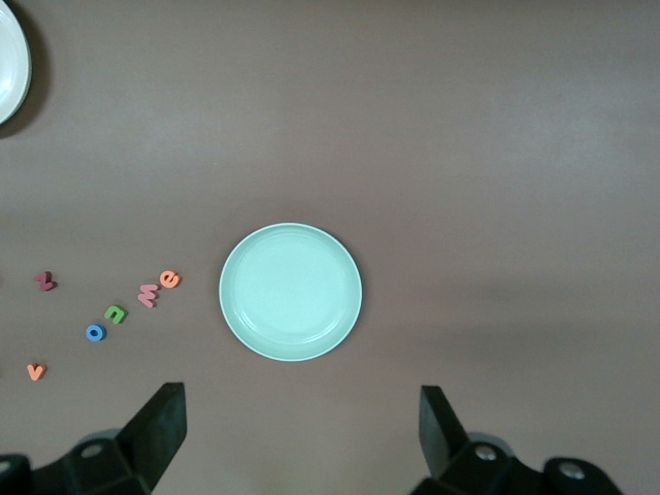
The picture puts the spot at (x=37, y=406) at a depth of 61.6 cm.
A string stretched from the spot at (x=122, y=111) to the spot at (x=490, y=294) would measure 58.2 cm.
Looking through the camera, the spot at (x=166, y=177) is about 56.1 cm away.
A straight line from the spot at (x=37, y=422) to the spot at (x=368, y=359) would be 52.8 cm long.
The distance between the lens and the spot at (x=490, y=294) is 58.1 cm.
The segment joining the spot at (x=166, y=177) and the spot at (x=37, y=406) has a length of 41.7 cm.
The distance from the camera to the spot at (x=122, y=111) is 54.7 cm.
